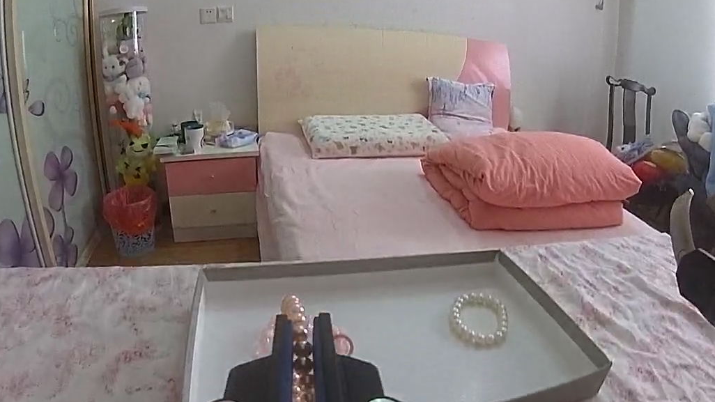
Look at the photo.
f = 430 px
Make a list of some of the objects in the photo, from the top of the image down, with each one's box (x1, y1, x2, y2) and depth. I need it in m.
1. white patterned pillow: [427, 77, 496, 137]; 2.142 m
2. white patterned pillow: [300, 114, 448, 158]; 1.891 m
3. pink bed: [259, 132, 654, 261]; 1.393 m
4. pink folded quilt: [422, 132, 640, 231]; 1.172 m
5. pink white nightstand: [157, 144, 259, 242]; 1.996 m
6. red trash bin: [103, 185, 157, 258]; 1.853 m
7. white pearl bracelet: [450, 292, 509, 348]; 0.363 m

